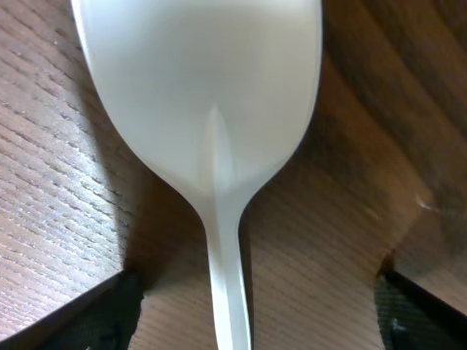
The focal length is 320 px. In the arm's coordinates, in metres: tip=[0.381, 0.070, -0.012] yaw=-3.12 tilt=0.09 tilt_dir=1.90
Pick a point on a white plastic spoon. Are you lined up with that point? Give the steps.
White plastic spoon: at (203, 126)
Spot straight below the gripper: (251, 285)
Gap right in the image ≈ -0.010 m
Gap up in the image ≈ 0.055 m
Image right, in the arm's axes = (cos(yaw), sin(yaw)) = (cos(-3.12), sin(-3.12)) = (-1.000, -0.022)
Image up, in the arm's axes = (-sin(yaw), cos(yaw)) = (0.022, -1.000)
Move = gap right × image right + gap up × image up = -0.010 × (-1.000, -0.022) + 0.055 × (0.022, -1.000) = (0.011, -0.055) m
New position = tip + move = (0.381, 0.070) + (0.011, -0.055) = (0.392, 0.015) m
Distance to move = √(0.011² + (-0.055)²) = 0.056 m
Lined up (within 0.02 m)? 0.056 ≥ 0.02, so no
